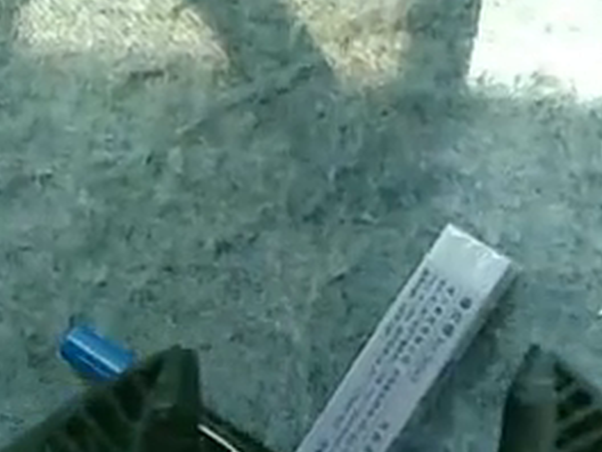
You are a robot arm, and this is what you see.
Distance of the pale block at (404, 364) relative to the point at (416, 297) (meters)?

0.014

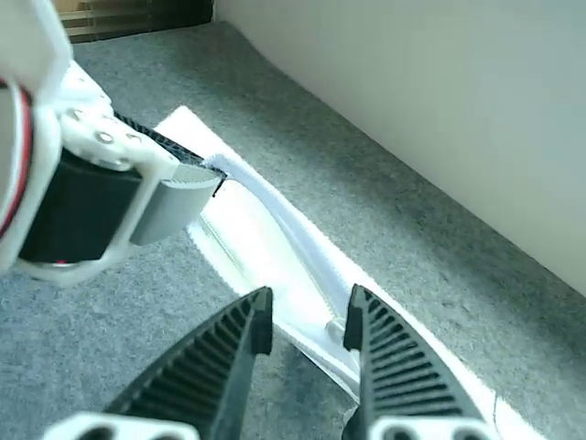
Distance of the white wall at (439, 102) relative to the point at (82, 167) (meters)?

0.431

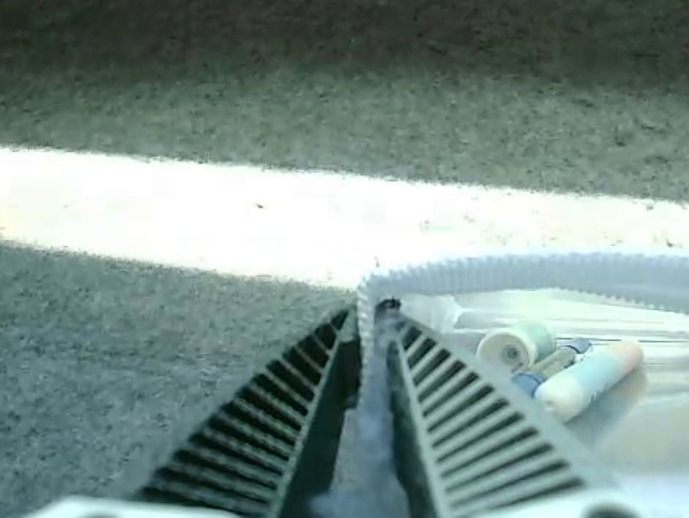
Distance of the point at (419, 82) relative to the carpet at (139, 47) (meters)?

0.133

